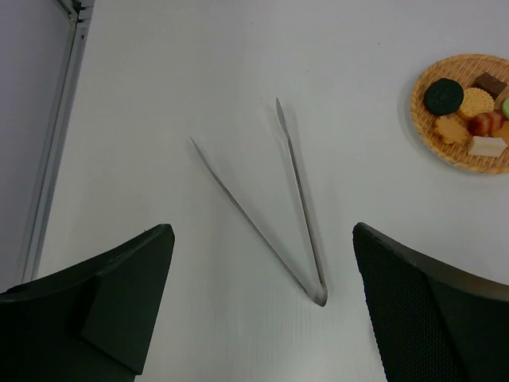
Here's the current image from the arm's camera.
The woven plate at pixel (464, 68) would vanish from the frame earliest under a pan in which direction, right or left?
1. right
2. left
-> 2
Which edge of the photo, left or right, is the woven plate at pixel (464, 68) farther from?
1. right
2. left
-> 2
